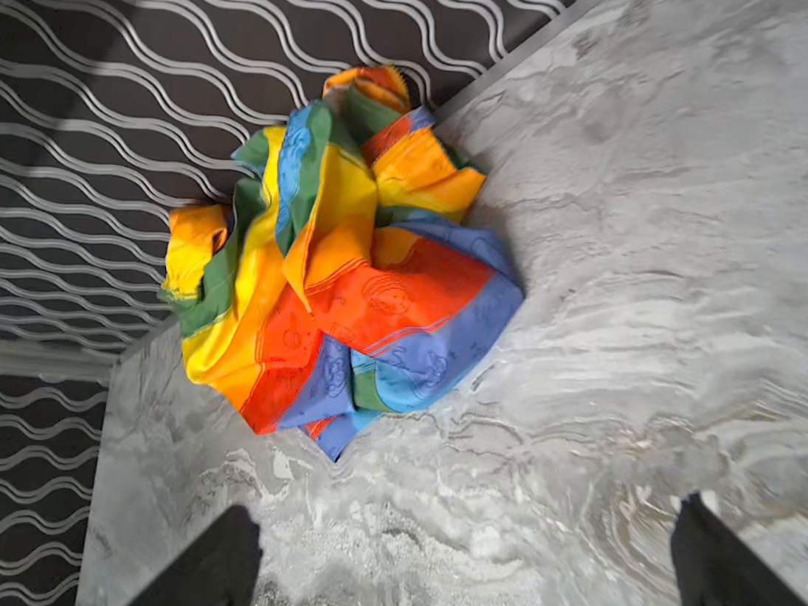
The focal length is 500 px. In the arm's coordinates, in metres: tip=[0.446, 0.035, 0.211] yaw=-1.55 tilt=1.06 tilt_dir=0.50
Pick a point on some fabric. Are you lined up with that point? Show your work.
Fabric: pixel (344, 301)
Going straight down, the gripper lands at: (722, 502)
Offset right in the picture: about -0.172 m
Offset up in the picture: about 0.106 m
Picture right, in the arm's axes = (cos(yaw), sin(yaw)) = (cos(-1.55), sin(-1.55)) = (0.021, -1.000)
Picture up, in the arm's axes = (-sin(yaw), cos(yaw)) = (1.000, 0.021)
Move = offset right * picture right + offset up * picture up = -0.172 * (0.021, -1.000) + 0.106 * (1.000, 0.021) = (0.102, 0.174) m
Goal = tip + move = (0.446, 0.035) + (0.102, 0.174) = (0.548, 0.209) m
Distance to move = sqrt(0.102^2 + 0.174^2) = 0.202 m
Lined up (within 0.02 m)? 0.202 >= 0.02, so no
